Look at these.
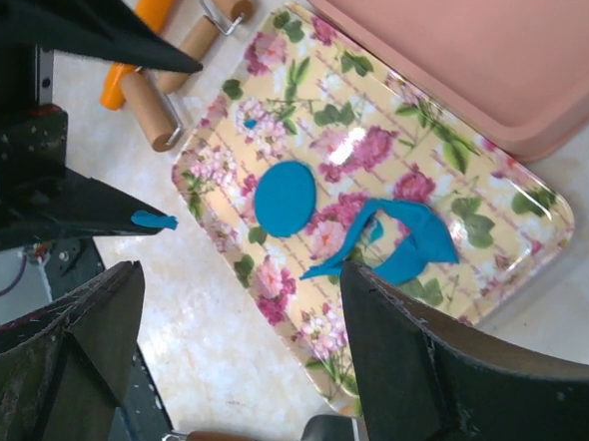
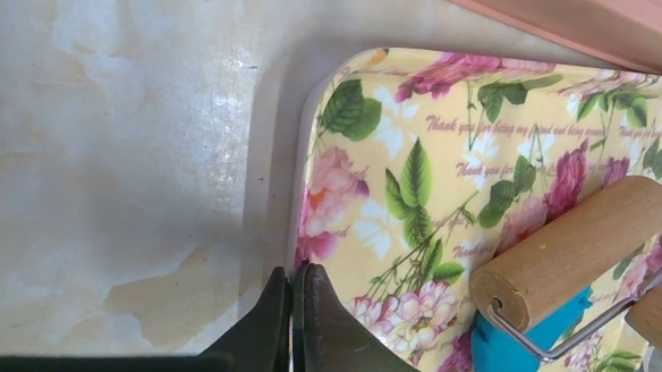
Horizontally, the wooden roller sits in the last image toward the right.
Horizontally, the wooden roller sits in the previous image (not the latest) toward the left.
